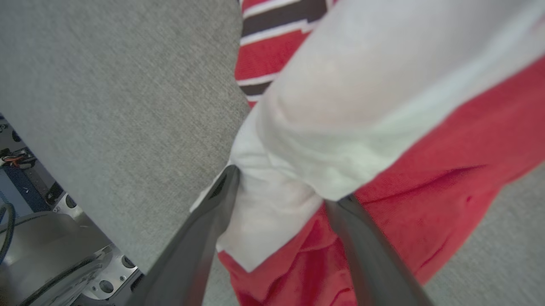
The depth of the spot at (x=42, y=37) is 11.2 cm.
